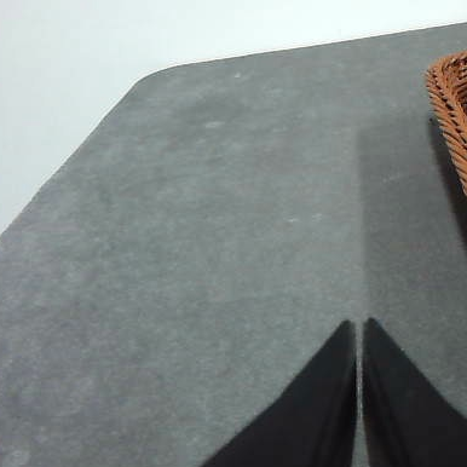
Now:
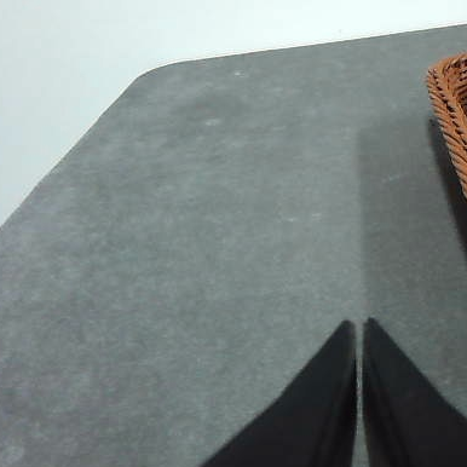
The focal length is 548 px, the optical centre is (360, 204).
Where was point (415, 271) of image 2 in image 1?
[417, 270]
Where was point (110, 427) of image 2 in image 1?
[114, 430]
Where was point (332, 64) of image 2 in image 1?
[331, 65]
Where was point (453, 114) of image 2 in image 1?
[452, 112]
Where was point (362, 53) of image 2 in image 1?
[361, 54]
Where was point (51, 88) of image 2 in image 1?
[52, 94]
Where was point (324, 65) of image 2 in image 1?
[324, 66]
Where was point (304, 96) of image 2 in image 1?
[304, 97]
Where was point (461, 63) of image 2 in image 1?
[460, 61]
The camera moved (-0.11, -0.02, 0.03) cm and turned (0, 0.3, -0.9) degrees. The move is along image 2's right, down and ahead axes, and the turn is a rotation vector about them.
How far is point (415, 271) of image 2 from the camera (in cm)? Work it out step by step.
Match in image 1: (417, 270)
Lens distortion: small
Without the rotation = (417, 270) rotated by (0, -0.3, 0.9) degrees = (413, 271)
Parallax in x = 413 − 415 = -2 px, too small to triangulate
Depth ≈ 31.3 cm
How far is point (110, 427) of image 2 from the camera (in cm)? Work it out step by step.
Match in image 1: (114, 430)
Lens distortion: small
Without the rotation = (114, 430) rotated by (0, -0.3, 0.9) degrees = (107, 427)
Parallax in x = 107 − 110 = -3 px, too small to triangulate
Depth ≈ 25.0 cm
